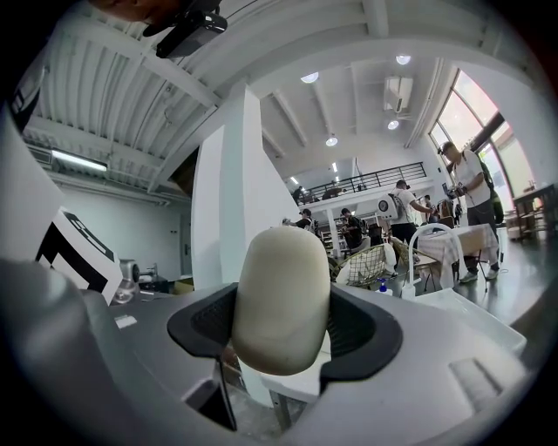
Seen from the camera, of point 333,235 and point 239,196 the further one is point 333,235.
Point 177,248 and point 333,235 are 6.34 metres apart.
Along the camera's viewing axis, point 164,156 is 1.92 metres out.
Out of point 166,170 and point 353,167, the one further from the camera is point 353,167.
The estimated distance from point 164,156 to point 353,167 is 7.31 metres.
Depth comparison of point 220,203 and point 177,248: the farther is point 177,248.
Point 239,196 lies at a distance from point 166,170 of about 2.55 metres.
